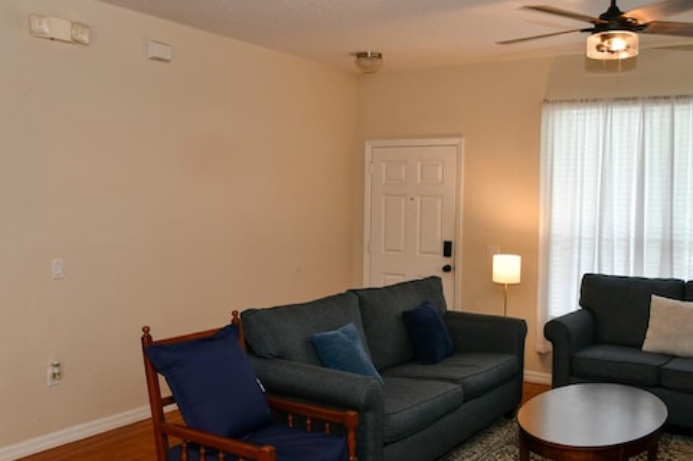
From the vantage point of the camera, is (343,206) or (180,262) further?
(343,206)

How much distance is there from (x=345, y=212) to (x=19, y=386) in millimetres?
3481

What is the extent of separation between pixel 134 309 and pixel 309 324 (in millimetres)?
1572

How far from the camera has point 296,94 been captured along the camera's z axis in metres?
6.25

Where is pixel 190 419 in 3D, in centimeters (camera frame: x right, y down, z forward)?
(-64, 78, 296)

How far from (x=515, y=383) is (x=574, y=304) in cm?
128

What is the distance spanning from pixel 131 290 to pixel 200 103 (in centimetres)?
147

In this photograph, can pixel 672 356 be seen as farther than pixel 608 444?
Yes

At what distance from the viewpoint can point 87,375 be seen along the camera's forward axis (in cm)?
461

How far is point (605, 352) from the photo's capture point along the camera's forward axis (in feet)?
16.0

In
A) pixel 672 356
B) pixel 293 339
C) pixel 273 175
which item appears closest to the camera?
pixel 293 339

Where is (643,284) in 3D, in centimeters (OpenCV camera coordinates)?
(218, 40, 520)

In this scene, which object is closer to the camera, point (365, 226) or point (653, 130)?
point (653, 130)

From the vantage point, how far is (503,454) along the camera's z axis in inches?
166

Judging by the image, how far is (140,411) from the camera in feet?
16.3

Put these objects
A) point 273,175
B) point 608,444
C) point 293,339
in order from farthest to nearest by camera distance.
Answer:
point 273,175, point 293,339, point 608,444

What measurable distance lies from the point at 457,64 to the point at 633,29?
2837mm

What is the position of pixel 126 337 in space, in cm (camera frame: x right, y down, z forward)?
(-147, 72, 485)

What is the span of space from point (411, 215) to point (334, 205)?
0.73 metres

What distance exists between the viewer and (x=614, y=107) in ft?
18.3

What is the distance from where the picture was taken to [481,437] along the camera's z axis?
451 centimetres

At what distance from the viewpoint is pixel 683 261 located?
5348 mm

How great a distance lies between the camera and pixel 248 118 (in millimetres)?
5762
